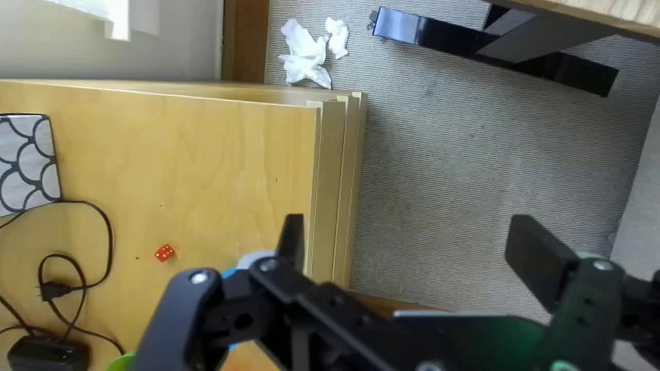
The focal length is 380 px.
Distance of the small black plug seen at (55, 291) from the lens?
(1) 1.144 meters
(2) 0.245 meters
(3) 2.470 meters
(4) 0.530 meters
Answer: 4
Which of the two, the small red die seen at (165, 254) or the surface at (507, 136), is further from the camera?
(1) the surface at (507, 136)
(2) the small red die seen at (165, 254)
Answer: 1
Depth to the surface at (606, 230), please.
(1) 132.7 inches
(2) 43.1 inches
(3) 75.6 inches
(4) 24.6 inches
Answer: 2
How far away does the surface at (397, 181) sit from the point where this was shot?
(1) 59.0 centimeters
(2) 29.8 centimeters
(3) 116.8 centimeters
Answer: 3
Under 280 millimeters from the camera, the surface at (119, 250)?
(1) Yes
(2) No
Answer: 2
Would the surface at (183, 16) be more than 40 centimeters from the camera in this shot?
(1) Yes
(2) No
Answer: 1
